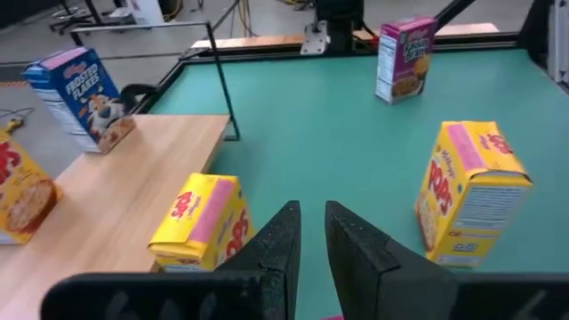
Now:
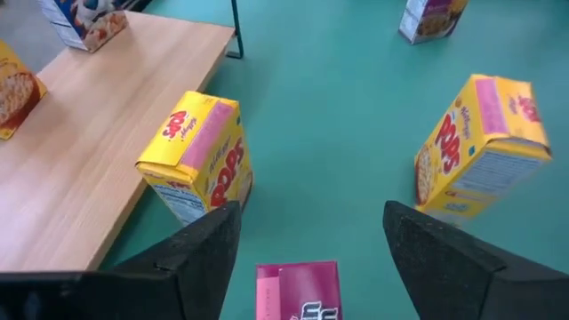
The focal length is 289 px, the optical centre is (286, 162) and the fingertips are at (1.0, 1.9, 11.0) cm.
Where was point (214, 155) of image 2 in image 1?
[220, 228]
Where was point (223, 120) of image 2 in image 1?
[226, 195]
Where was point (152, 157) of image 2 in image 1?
[163, 238]
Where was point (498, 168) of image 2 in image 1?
[489, 201]
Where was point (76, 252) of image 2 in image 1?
out of view
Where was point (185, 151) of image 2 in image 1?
[193, 227]
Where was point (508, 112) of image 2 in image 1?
[481, 149]
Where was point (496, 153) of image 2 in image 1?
[481, 187]
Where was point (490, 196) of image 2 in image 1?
[492, 230]
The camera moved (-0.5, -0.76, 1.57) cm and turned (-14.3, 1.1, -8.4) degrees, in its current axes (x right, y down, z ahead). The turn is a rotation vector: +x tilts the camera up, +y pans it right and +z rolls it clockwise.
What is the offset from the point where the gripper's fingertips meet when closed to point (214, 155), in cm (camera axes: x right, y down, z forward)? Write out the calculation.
In image 1: (220, 228)
Lens distortion: small
Corrected for the turn = (220, 228) rotated by (14.3, -1.1, 8.4) degrees = (212, 145)
Disparity in y = 145 - 155 = -10 px
Pixels from centre = 145 - 162 = -17 px
Depth = (focal length * move down - pixels from centre * move ahead) / disparity = (289 * (-0.76) - (-17) * 1.57) / (-10) = (-219.64 - (-26.69)) / (-10) = -192.95 / (-10) = 19.3 cm
Right of the camera = (x - centre x) * depth / focal length = (214 - 286) * 19.3 / 289 = -4.8 cm
Down from the camera = (y - centre y) * depth / focal length = (155 - 162) * 19.3 / 289 = -0.5 cm
Offset = (right, down, depth) - fingertips = (-4.8, -0.5, 19.3) - (1.0, 1.9, 11.0) = (-5.8, -2.4, 8.3) cm
Between the fingers? no
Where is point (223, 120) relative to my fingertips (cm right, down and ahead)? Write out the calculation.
In image 1: (226, 195)
Lens distortion: small
Corrected for the turn = (226, 195) rotated by (14.3, -1.1, 8.4) degrees = (221, 113)
Disparity in y = 113 - 120 = -7 px, too small to triangulate
Depth ≈ 19.7 cm
Right of the camera = (x - centre x) * depth / focal length = (223 - 286) * 19.7 / 289 = -4.3 cm
Down from the camera = (y - centre y) * depth / focal length = (120 - 162) * 19.7 / 289 = -2.9 cm
Offset = (right, down, depth) - fingertips = (-4.3, -2.9, 19.7) - (1.0, 1.9, 11.0) = (-5.3, -4.8, 8.7) cm
Between the fingers? no
